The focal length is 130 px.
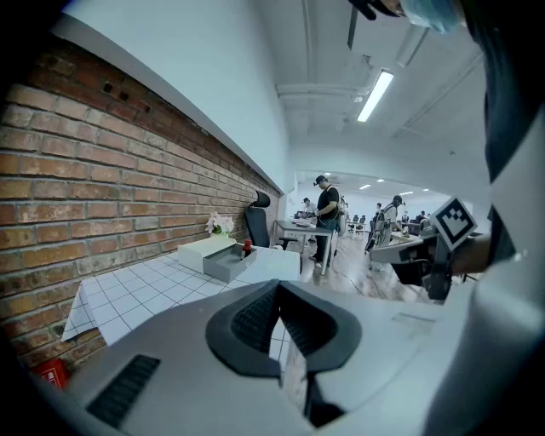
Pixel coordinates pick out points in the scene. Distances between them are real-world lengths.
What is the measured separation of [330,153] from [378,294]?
3139mm

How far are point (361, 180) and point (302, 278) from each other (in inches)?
170.37

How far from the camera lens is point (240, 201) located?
1.249 metres

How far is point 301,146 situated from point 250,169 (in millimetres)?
2331

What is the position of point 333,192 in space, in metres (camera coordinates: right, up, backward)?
(1.150, 0.510, -2.354)

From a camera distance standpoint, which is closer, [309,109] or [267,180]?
[267,180]

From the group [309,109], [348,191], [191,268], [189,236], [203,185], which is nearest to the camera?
[191,268]

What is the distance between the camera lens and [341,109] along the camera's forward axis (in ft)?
6.410

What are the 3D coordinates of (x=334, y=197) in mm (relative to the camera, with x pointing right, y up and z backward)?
(1158, 391, -2343)

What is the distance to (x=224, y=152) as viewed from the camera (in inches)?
34.77

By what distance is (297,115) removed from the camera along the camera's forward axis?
2.354 meters

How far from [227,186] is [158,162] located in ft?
1.938

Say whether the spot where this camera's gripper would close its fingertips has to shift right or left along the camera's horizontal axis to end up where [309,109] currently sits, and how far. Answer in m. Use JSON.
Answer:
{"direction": "right", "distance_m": 0.718}

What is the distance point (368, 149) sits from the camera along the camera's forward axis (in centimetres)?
267.9

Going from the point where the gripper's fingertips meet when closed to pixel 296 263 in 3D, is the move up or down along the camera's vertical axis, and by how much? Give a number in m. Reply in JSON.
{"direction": "down", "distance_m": 0.177}

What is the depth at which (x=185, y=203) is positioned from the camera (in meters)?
0.614

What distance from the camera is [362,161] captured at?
2747 mm

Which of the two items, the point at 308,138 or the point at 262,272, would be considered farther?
the point at 308,138

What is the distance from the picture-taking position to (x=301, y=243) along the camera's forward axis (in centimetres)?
361.4

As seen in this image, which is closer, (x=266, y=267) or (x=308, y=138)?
(x=266, y=267)

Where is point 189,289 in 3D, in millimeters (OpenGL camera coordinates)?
(-257, -216, -320)

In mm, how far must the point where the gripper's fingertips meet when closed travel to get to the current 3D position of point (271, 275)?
412

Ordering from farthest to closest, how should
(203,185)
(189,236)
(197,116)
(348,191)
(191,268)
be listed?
(348,191)
(203,185)
(189,236)
(197,116)
(191,268)

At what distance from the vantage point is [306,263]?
8.146 feet

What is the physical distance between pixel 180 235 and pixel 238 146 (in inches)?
27.39

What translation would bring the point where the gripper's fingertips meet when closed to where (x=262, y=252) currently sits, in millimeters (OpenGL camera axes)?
(-76, -149, -629)

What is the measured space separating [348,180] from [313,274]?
3.905 meters
